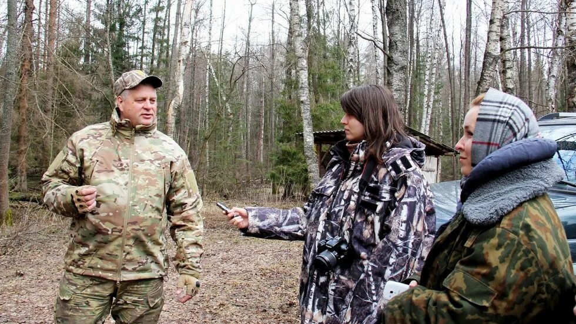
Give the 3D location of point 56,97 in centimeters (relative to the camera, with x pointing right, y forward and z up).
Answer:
(-650, 1226, 181)

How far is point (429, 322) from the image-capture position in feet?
4.71

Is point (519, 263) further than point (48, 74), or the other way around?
point (48, 74)

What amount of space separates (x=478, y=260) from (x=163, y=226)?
90.3 inches

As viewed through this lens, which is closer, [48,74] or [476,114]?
[476,114]

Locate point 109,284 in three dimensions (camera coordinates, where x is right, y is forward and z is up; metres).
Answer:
(-1.14, 2.78, -0.78)

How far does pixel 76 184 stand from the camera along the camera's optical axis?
3.01 m

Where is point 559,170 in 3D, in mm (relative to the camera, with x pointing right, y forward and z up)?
(924, 1486, -28)

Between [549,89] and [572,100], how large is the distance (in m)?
7.49

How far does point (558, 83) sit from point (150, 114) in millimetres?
25161

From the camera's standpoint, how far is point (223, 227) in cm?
1169

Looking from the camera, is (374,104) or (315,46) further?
(315,46)

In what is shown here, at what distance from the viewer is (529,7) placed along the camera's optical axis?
23547 millimetres

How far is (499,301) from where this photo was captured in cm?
133

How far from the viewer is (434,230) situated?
7.69 feet

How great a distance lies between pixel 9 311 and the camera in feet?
16.8

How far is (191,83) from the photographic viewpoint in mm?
31891

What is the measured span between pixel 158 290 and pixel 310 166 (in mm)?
9414

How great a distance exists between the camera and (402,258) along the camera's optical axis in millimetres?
2215

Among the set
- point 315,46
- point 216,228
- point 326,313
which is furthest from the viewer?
point 315,46

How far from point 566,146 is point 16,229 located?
9.15 meters

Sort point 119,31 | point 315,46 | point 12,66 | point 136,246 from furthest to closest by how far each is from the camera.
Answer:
point 119,31
point 315,46
point 12,66
point 136,246

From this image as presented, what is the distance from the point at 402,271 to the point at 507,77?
8.90 metres
